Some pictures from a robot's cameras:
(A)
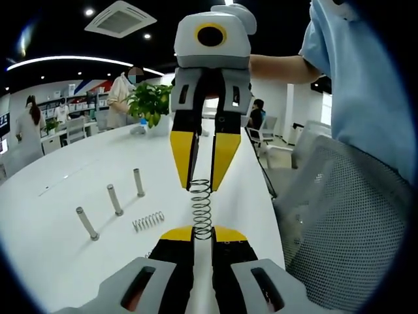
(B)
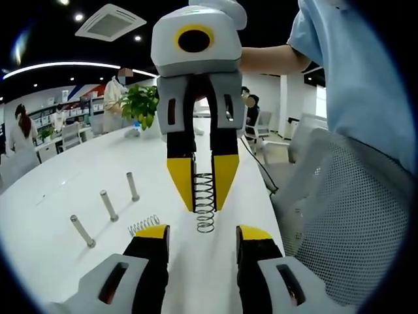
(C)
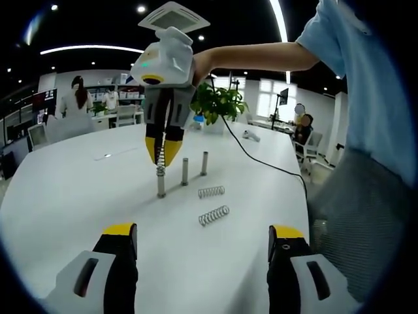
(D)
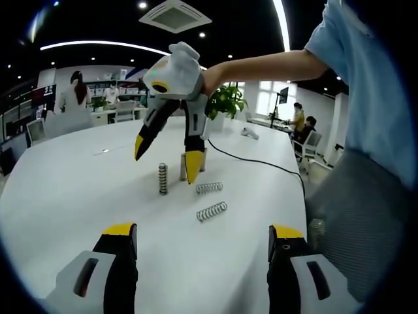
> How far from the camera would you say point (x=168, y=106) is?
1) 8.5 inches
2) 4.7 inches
1
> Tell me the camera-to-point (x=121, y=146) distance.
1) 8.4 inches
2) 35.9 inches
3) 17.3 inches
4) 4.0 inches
3
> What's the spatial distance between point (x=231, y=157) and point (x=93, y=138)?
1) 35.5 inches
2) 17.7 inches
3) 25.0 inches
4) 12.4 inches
3
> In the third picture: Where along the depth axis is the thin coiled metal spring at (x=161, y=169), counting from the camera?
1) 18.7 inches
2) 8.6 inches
2
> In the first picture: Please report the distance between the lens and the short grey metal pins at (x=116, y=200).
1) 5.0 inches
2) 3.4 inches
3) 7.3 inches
3
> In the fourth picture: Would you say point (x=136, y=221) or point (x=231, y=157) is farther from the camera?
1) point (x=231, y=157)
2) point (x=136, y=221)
1
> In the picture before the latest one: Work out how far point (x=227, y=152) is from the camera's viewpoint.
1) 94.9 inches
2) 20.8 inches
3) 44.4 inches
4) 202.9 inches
2
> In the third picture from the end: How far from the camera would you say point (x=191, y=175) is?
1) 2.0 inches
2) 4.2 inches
2
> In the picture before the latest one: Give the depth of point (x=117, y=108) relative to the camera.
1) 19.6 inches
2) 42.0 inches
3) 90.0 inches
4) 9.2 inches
3
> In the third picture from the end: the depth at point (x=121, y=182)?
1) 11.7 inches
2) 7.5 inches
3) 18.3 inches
1
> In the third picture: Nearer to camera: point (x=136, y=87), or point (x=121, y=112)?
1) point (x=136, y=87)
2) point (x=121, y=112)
2
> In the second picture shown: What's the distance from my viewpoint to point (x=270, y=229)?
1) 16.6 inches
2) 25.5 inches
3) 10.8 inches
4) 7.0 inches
4
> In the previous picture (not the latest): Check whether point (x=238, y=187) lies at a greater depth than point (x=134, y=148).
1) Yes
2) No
2
